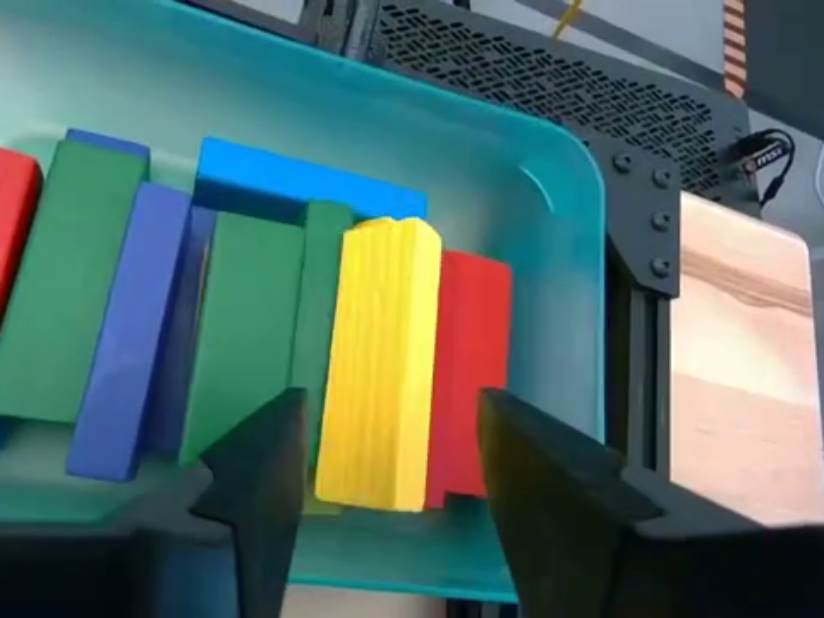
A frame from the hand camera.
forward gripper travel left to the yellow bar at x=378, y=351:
1.2 inches.
